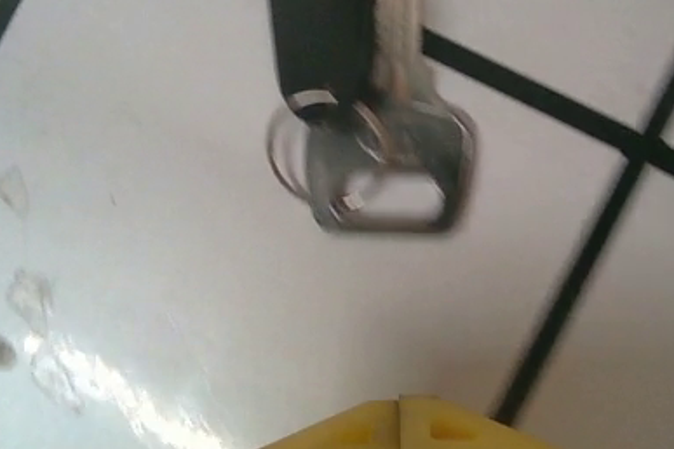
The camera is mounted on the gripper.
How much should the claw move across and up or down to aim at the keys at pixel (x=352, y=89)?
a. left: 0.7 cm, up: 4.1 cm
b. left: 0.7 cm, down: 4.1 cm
a.
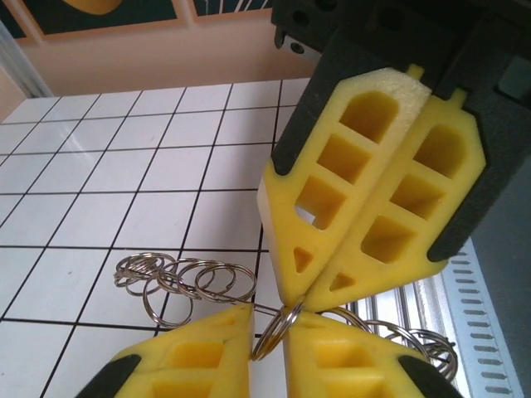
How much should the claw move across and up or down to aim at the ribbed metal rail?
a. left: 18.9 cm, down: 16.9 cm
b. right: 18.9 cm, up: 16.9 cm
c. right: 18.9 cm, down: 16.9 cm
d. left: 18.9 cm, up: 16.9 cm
c.
